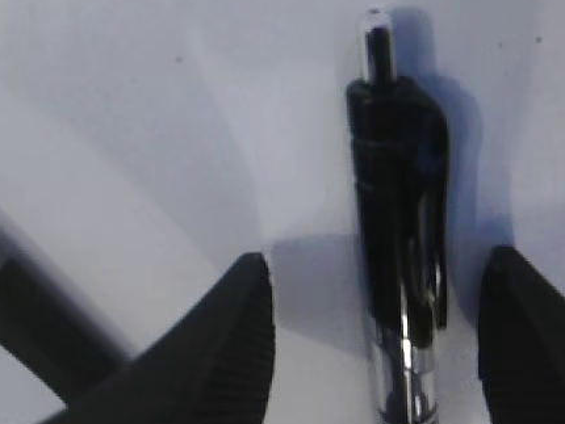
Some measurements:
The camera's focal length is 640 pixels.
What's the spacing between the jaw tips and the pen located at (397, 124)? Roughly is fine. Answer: 0.04 m
